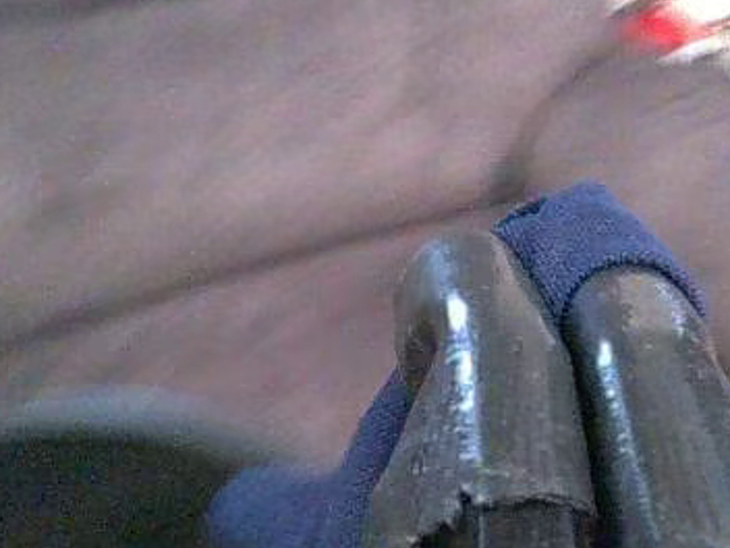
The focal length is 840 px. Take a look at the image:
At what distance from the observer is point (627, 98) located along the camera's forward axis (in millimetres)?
905

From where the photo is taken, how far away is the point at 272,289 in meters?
0.964

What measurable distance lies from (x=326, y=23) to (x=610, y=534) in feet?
3.070

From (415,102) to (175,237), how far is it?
0.308 metres

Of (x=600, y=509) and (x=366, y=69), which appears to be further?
(x=366, y=69)

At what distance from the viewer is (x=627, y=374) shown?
0.064 meters

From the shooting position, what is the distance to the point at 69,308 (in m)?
0.914

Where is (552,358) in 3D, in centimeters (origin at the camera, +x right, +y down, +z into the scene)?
(1.5, 0.7, 6.7)

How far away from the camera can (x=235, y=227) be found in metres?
0.944

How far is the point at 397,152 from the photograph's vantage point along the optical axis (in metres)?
0.988

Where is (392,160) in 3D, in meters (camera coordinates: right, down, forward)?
(0.034, -0.129, 0.988)

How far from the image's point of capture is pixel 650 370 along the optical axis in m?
0.064

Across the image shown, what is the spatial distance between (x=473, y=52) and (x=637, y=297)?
3.098 feet

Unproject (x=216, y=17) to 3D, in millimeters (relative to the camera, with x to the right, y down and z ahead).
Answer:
(-153, -267, 927)

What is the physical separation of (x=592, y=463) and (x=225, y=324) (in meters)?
0.875

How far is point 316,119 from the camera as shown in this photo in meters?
0.955

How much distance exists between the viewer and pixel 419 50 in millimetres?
968

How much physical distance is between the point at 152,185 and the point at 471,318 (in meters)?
0.883
